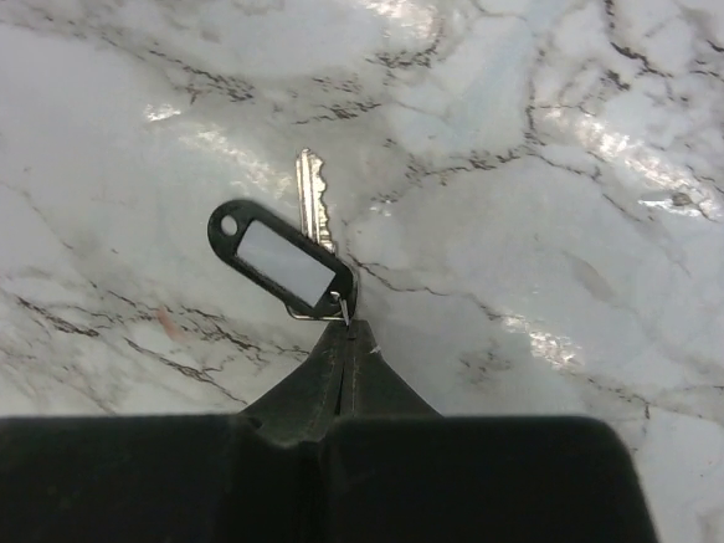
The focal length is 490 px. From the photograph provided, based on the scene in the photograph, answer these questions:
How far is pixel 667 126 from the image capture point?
4.96 inches

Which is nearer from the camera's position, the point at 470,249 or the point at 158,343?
the point at 470,249

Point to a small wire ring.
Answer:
[338,305]

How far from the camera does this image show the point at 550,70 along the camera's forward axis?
12.5 centimetres

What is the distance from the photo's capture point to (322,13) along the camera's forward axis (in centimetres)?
12.8

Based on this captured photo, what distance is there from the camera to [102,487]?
31mm

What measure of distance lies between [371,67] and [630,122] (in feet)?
0.231

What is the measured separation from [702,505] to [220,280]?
17.9cm

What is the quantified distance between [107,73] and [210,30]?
0.034 meters

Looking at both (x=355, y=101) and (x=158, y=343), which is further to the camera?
(x=158, y=343)

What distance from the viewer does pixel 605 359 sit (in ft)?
0.493

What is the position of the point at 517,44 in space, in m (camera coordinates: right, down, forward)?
(0.040, -0.059, 0.124)

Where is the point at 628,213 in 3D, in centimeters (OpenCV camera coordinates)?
(7.5, -1.6, 13.5)

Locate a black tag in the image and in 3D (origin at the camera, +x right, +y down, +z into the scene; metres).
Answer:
(281, 262), at (-0.025, -0.003, 0.151)

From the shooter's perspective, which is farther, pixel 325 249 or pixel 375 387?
pixel 325 249

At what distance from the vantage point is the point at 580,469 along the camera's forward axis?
0.031 meters

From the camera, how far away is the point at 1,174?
0.156 metres

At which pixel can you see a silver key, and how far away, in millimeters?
(311,194), 145 millimeters

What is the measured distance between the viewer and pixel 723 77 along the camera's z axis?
0.396 feet
